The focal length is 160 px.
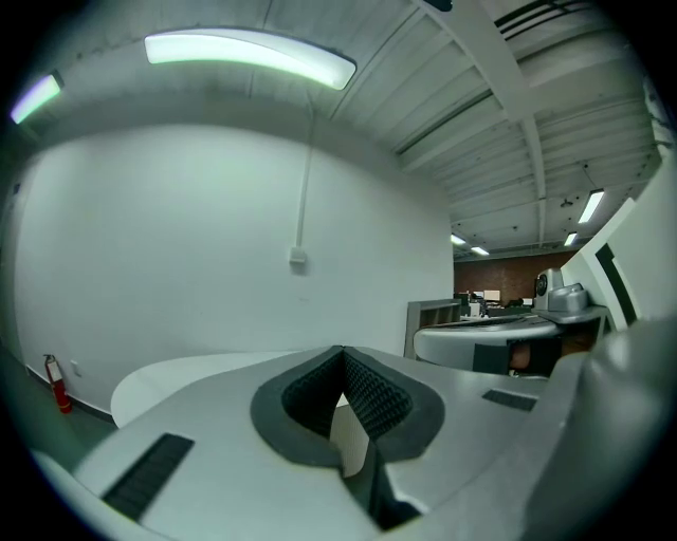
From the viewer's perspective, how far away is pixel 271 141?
861mm

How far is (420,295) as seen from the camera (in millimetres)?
1474

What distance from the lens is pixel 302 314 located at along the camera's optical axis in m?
0.937

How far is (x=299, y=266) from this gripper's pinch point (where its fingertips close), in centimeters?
87.6

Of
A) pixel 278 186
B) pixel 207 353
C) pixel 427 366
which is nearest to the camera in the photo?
pixel 427 366

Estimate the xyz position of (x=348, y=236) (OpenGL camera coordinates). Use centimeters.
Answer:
(5.4, 23.1, -111.1)

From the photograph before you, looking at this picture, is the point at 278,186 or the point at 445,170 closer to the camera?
the point at 278,186

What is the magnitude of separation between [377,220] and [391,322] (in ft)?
2.843

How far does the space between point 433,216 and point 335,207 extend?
4.206 ft

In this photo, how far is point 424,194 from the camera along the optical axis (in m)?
1.621

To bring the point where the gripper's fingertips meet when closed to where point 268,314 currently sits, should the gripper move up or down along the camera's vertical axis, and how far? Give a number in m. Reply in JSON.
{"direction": "down", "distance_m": 0.209}

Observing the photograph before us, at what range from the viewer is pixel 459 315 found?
1677mm

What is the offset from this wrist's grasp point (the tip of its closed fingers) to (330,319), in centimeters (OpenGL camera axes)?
(-7.7, -28.5, -91.3)

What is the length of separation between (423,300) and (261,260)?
4.889 ft

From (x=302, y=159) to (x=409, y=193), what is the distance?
1108 millimetres

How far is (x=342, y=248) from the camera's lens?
1083 mm

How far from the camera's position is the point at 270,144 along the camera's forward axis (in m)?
0.859

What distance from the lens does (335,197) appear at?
107.7cm

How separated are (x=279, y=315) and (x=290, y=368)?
2.930ft

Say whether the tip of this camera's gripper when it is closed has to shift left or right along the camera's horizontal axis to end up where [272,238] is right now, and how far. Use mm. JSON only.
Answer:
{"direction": "left", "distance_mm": 406}

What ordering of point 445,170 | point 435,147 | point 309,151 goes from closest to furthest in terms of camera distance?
point 309,151, point 435,147, point 445,170

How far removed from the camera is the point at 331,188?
41.86 inches

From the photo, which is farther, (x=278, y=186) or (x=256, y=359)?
(x=278, y=186)

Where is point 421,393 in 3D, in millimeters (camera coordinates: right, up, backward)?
(34, -53, -53)

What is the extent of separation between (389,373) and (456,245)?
5.678 meters

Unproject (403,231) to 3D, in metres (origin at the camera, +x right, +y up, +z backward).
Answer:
(0.576, 0.340, -1.390)
